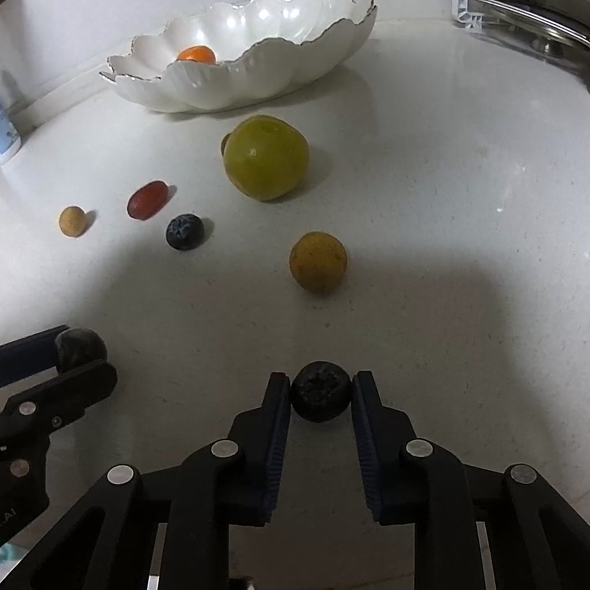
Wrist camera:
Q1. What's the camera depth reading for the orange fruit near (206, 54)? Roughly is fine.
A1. 12 in

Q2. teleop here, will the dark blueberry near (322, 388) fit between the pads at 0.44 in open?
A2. nope

